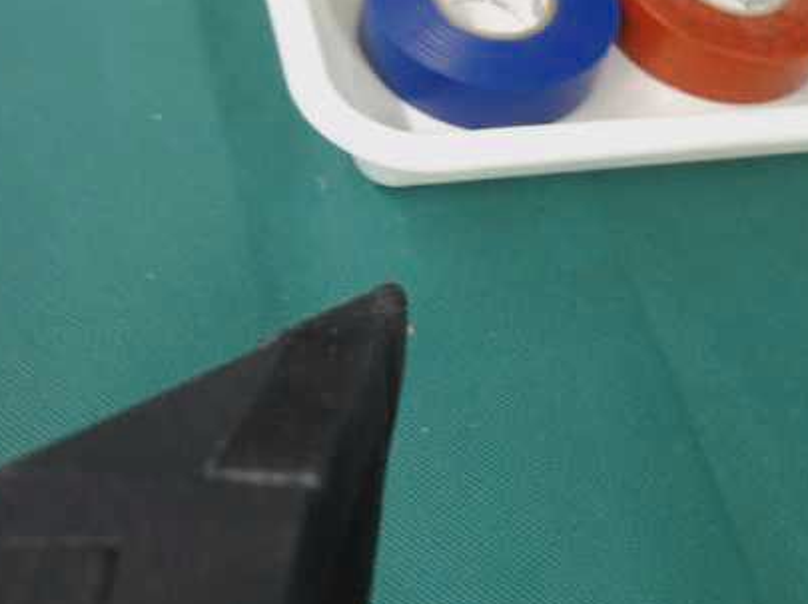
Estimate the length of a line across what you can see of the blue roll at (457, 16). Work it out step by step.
Actual size ≈ 7.4 cm
Edges: (362, 16), (617, 16)
Size in the image = 617 - 362 = 255 px
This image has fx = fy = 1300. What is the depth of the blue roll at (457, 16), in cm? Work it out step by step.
Depth = focal length × actual size / size in the image = 1300 × 7.4 / 255 = 37.7 cm
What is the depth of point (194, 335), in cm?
31.9
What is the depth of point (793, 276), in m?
0.360
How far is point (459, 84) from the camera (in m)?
0.354
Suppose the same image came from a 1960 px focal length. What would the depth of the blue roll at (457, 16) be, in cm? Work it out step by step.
Depth = focal length × actual size / size in the image = 1960 × 7.4 / 255 = 56.9 cm
